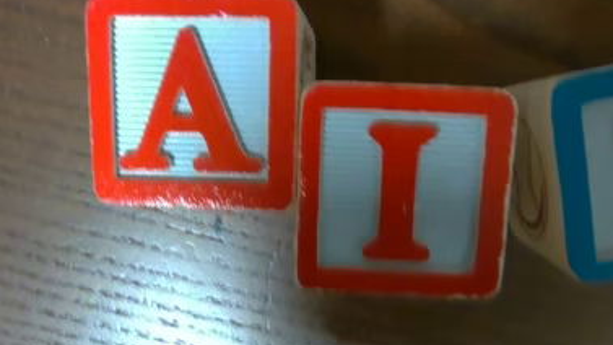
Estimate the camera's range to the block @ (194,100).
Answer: 7.5cm
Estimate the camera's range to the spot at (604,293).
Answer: 10.2cm
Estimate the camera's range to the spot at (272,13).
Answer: 7.3cm
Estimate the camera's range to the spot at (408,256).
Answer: 7.4cm
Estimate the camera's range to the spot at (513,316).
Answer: 10.4cm
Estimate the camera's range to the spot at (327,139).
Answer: 7.4cm
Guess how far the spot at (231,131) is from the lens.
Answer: 7.5cm
